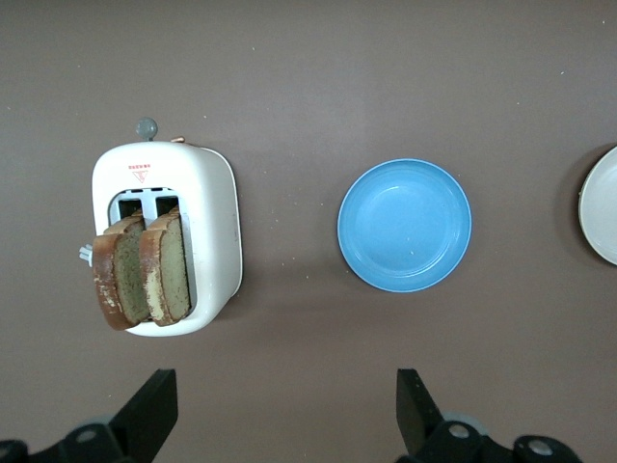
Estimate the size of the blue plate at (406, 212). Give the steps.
Physical size ≈ 19.8 cm
Edges: (337, 225), (470, 225)
Size in the image = 470 - 337 = 133 px
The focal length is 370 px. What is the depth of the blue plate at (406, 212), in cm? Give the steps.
Depth = focal length · physical size / size in the image = 370 · 19.8 / 133 = 55.1 cm
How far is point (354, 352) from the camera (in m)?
0.60
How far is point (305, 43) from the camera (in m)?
0.54
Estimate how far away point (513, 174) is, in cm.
56.1
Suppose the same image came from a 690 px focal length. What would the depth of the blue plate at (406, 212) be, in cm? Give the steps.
Depth = focal length · physical size / size in the image = 690 · 19.8 / 133 = 102.7 cm
